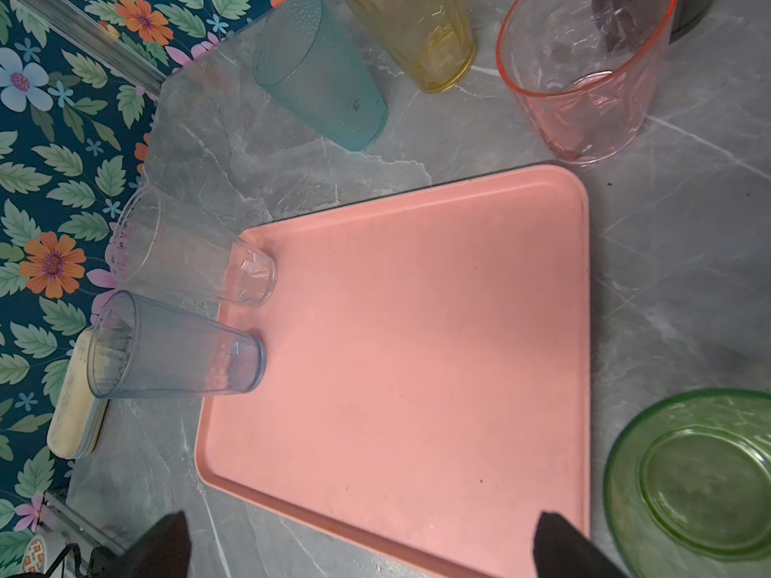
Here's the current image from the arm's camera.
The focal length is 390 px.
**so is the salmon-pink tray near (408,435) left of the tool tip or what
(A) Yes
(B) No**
(B) No

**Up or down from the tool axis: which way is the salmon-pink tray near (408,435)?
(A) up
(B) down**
(B) down

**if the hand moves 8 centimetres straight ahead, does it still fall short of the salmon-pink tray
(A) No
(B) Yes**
(B) Yes

